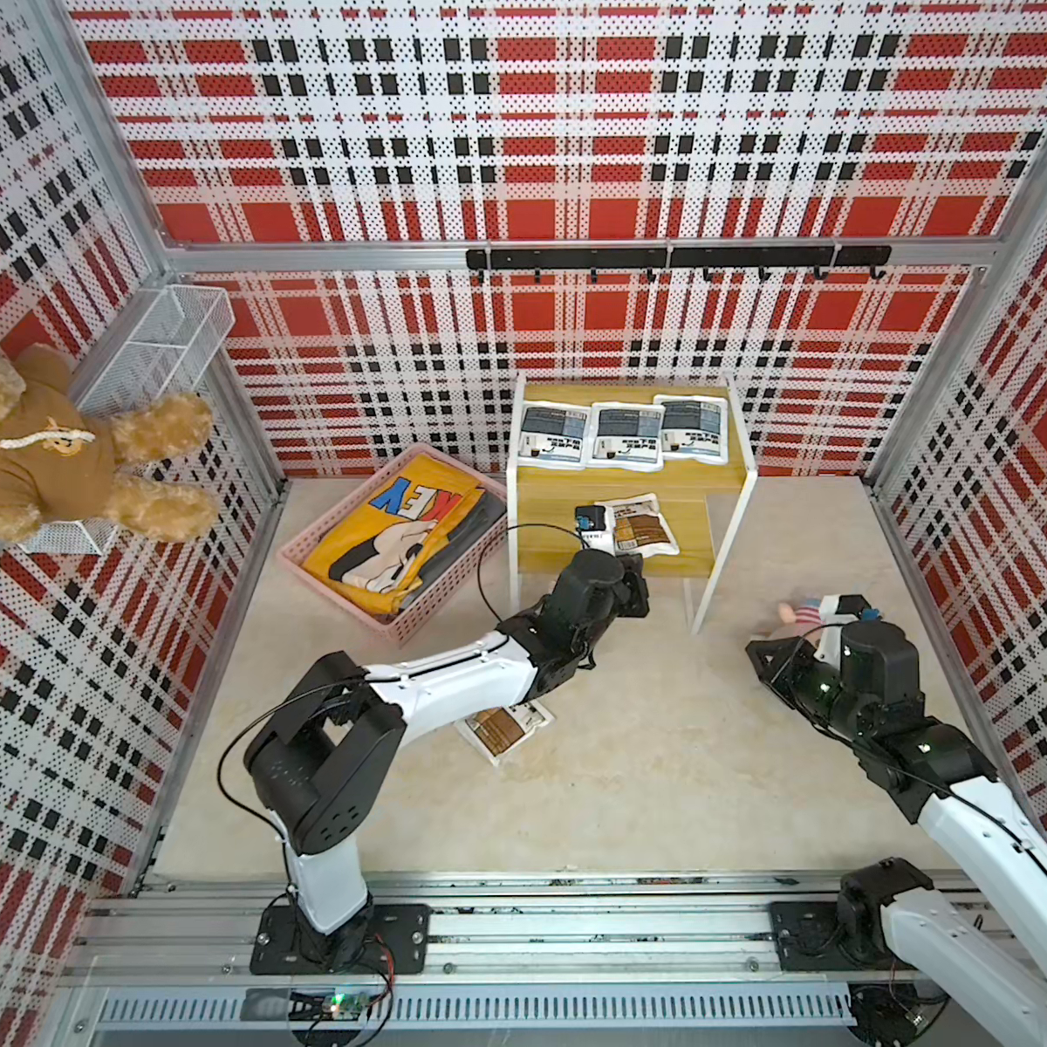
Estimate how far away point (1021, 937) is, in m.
0.472
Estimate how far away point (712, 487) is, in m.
0.774
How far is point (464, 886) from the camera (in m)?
0.817
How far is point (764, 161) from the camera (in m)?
0.840
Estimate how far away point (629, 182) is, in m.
0.860
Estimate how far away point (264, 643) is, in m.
1.016
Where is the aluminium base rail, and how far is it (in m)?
(714, 955), 0.743 m
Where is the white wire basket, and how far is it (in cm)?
(166, 345), 78.9 cm
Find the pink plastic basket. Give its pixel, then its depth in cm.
(292, 560), 103.4 cm
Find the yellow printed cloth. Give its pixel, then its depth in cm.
(374, 557), 103.2 cm
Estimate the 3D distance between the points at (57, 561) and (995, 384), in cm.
128.9
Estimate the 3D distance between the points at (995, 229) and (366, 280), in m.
0.915
